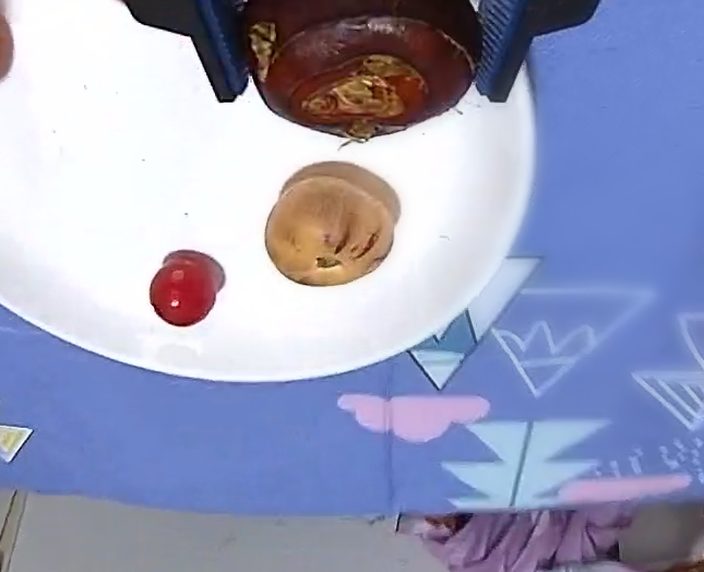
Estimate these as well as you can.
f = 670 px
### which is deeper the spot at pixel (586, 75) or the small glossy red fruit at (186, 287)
The small glossy red fruit at (186, 287)

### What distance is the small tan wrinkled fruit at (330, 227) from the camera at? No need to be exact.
9 inches

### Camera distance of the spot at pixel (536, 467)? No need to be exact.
17 inches

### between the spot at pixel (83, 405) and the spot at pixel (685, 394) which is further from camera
The spot at pixel (83, 405)

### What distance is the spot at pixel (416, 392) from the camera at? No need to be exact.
15 inches

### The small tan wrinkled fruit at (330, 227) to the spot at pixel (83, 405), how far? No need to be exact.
11 inches

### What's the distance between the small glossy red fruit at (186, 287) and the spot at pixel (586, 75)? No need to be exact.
7 inches

